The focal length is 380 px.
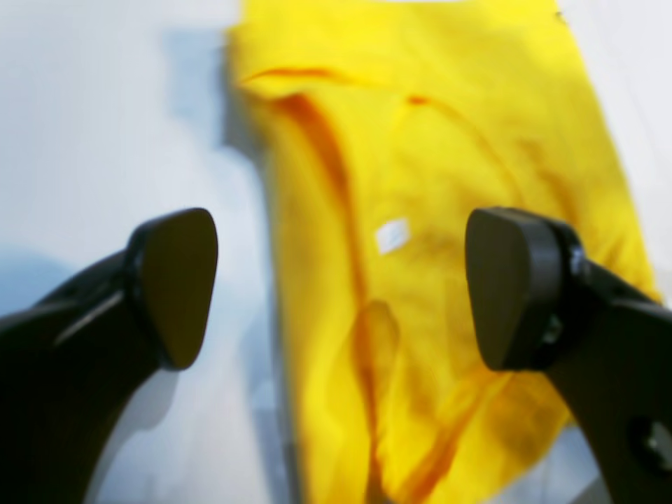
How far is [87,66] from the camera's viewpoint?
173 mm

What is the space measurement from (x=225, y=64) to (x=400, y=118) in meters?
0.10

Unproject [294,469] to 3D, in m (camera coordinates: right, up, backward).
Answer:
(-0.017, -0.091, -0.158)

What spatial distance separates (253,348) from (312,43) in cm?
16.2

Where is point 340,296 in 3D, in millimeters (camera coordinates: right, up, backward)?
(2, -20, -172)

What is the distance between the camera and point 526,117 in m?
0.23

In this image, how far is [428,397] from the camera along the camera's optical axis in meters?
0.17

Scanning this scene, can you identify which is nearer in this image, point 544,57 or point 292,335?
point 292,335

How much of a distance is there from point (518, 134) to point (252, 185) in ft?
0.54

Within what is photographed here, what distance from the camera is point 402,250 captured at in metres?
0.19

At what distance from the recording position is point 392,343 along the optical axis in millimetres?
173

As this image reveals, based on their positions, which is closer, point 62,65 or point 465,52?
point 62,65

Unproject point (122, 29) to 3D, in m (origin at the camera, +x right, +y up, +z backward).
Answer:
(-0.100, 0.104, -0.181)

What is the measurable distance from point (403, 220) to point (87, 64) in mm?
162

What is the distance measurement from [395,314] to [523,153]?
13.4 cm

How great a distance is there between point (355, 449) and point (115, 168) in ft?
0.52

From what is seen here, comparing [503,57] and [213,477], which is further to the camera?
[503,57]

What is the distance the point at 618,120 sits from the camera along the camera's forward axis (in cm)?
27.6

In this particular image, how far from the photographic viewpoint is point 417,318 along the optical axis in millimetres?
180

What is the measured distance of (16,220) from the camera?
151 mm

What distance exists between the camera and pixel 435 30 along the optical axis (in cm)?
23.6
